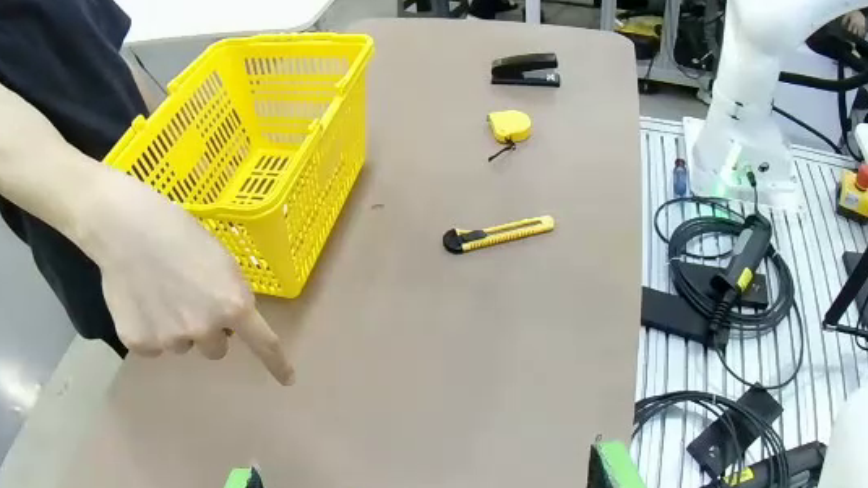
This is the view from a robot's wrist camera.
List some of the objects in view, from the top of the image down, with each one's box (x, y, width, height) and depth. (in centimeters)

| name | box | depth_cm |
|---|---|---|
| yellow plastic basket | [105, 34, 268, 264] | 89.4 |
| black stapler | [492, 54, 68, 34] | 92.2 |
| yellow tape measure | [487, 110, 45, 34] | 84.6 |
| yellow utility knife | [443, 216, 112, 39] | 73.0 |

